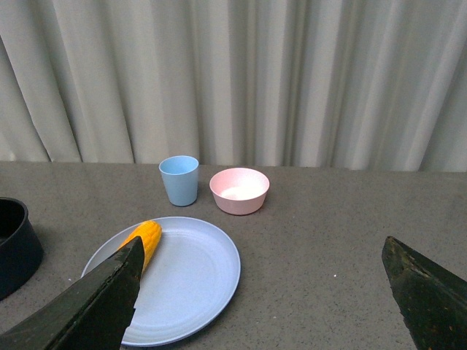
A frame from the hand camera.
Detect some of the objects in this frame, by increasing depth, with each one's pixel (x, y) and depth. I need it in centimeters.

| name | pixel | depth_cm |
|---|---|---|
| black pot | [21, 254] | 41.8 |
| light blue plate | [193, 273] | 43.3 |
| blue cup | [179, 173] | 54.3 |
| pink bowl | [236, 191] | 62.9 |

